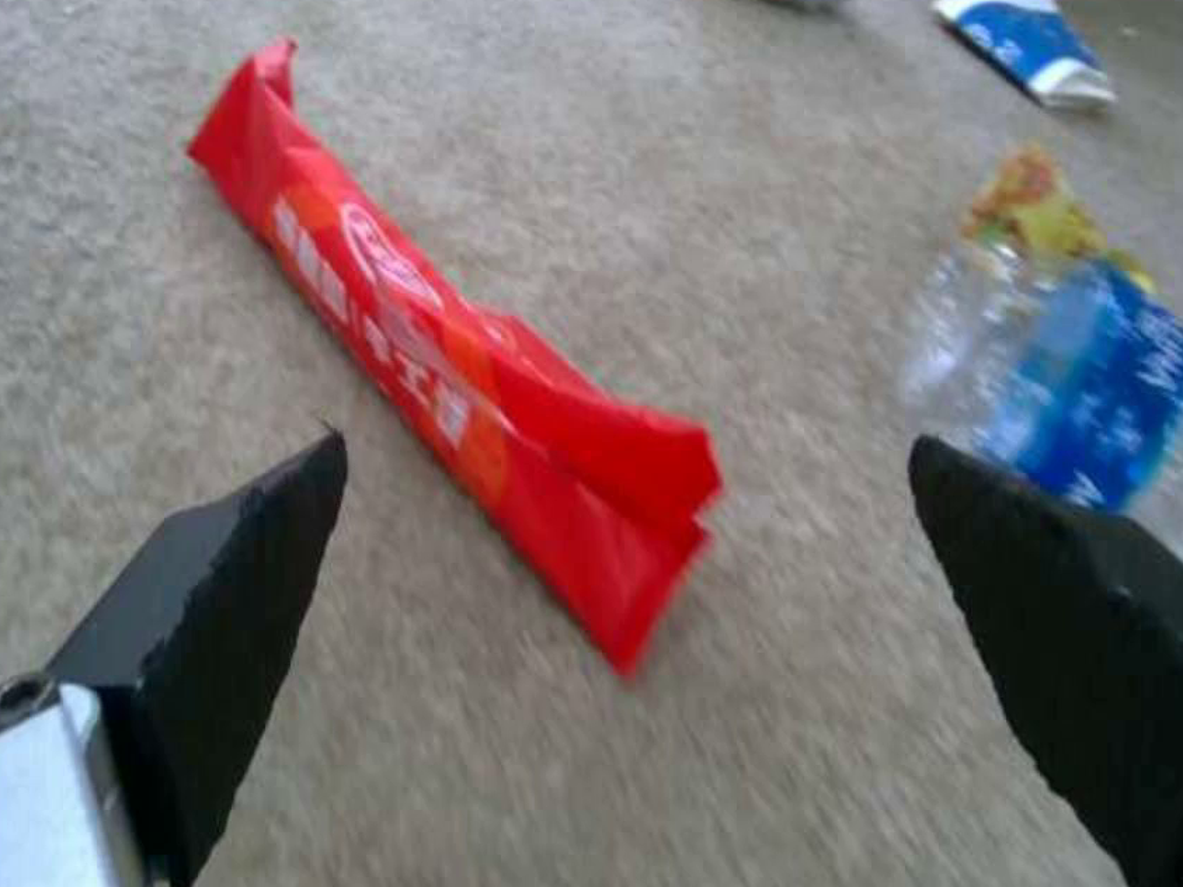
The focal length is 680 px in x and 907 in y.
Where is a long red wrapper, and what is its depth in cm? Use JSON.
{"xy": [458, 379], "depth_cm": 19.6}
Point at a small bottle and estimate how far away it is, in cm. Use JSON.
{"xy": [1089, 379], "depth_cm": 22.9}
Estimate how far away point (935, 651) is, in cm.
21.3
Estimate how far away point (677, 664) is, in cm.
19.5
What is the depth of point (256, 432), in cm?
21.2
